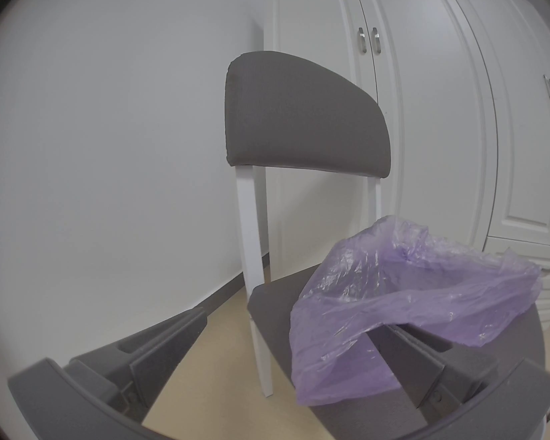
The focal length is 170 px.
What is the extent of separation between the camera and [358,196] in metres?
0.50

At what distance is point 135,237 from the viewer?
1.454 feet

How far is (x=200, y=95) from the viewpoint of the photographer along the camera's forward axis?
56.2cm

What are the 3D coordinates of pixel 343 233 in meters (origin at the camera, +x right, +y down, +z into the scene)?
(0.232, 0.044, 0.556)

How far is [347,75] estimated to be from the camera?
0.42 meters

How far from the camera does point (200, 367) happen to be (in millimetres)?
450

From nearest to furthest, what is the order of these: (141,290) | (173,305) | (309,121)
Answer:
(309,121), (141,290), (173,305)

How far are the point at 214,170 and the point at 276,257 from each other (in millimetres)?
450

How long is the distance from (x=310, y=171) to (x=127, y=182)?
0.57 m

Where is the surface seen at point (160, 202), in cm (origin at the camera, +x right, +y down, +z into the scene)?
(-37.6, -5.8, 50.6)

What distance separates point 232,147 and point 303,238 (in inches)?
19.20

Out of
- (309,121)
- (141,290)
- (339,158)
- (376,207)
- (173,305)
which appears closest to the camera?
(309,121)

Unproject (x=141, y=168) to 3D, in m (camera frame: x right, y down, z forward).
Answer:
(-0.404, -0.158, 0.439)

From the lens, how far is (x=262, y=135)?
206mm

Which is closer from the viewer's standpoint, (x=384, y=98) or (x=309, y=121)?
(x=309, y=121)

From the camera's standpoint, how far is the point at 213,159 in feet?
2.23

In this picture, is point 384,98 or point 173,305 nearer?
point 384,98

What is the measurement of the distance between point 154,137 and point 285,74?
468mm

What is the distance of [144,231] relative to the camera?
46.6cm

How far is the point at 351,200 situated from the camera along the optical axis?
51.9 centimetres

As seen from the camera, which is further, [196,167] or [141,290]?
[196,167]

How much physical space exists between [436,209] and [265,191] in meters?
0.59

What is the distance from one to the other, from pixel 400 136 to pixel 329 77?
1.004ft
